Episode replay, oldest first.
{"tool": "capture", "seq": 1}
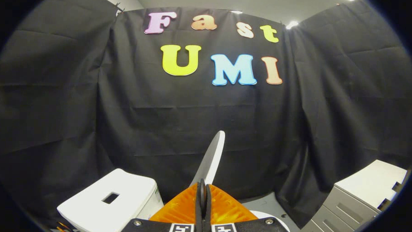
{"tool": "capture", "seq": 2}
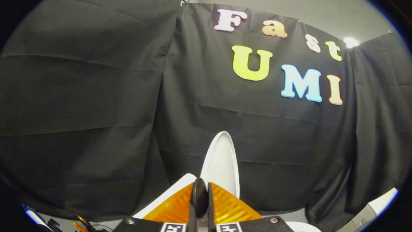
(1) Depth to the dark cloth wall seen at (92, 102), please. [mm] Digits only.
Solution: 572
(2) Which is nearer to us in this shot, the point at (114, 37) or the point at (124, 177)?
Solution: point at (114, 37)
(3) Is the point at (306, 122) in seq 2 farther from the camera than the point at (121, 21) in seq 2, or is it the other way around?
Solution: point at (306, 122) in seq 2
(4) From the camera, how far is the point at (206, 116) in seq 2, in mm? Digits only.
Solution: 1065
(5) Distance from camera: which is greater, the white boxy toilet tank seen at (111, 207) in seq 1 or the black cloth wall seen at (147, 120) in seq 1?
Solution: black cloth wall
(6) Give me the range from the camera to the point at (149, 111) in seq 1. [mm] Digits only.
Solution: 1060
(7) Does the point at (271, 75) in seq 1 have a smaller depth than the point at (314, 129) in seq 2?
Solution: no
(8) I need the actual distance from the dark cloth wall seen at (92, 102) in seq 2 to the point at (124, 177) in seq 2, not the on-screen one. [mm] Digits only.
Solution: 536
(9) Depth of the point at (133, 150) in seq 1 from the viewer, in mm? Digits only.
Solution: 1007
